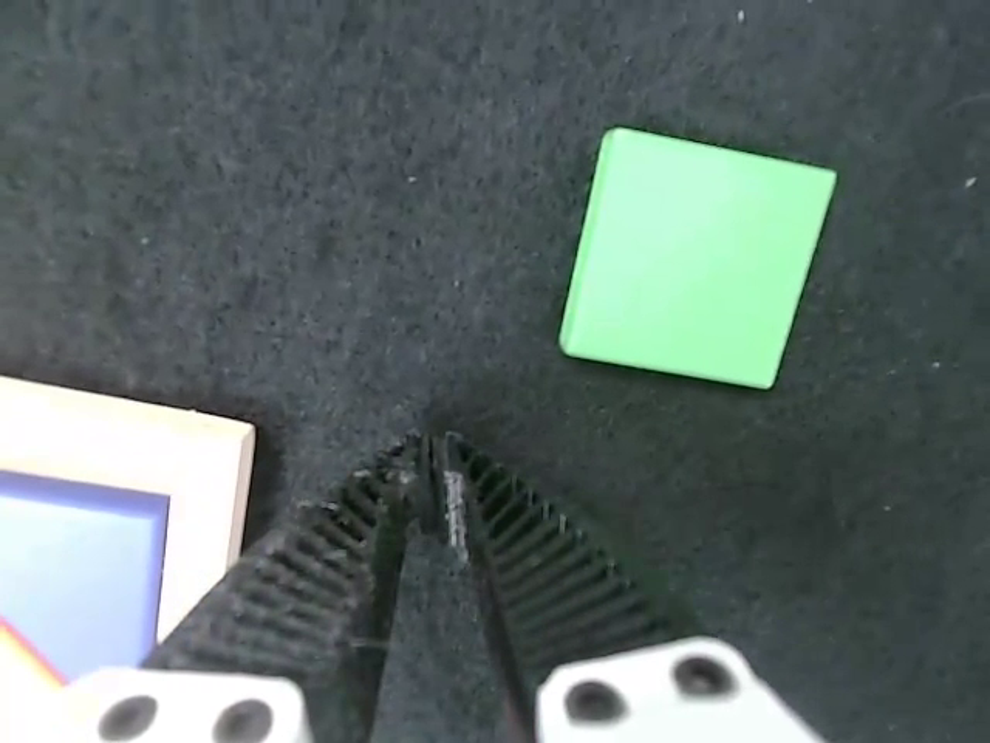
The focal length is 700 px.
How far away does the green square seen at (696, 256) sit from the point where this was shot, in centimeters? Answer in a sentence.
The range from the camera to the green square seen at (696, 256) is 11.1 centimeters.
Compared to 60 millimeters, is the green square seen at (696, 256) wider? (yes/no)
No
